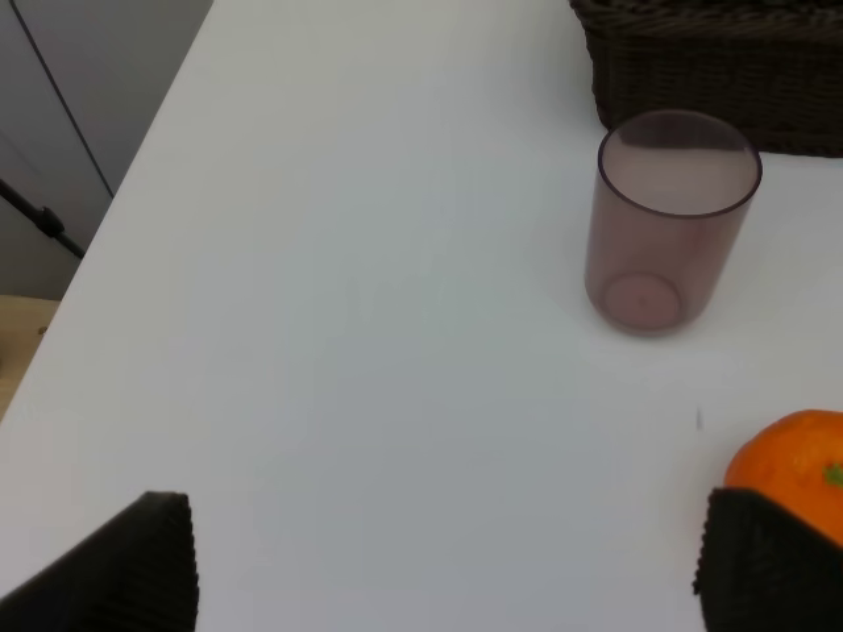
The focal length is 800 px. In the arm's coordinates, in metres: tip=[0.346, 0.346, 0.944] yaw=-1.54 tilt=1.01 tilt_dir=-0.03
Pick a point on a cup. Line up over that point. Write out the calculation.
Cup: at (672, 216)
Spot straight below the gripper: below the picture
Gap right in the picture: about 0.102 m
Gap up in the picture: about 0.162 m
Picture right, in the arm's axes = (cos(yaw), sin(yaw)) = (cos(-1.54), sin(-1.54)) = (0.031, -1.000)
Picture up, in the arm's axes = (-sin(yaw), cos(yaw)) = (1.000, 0.031)
Move = gap right * picture right + gap up * picture up = 0.102 * (0.031, -1.000) + 0.162 * (1.000, 0.031) = (0.165, -0.097) m
Target = tip + move = (0.346, 0.346) + (0.165, -0.097) = (0.511, 0.249) m
Distance to move = sqrt(0.165^2 + (-0.097)^2) = 0.191 m
Lined up before moving (within 0.02 m)? 0.191 >= 0.02, so no
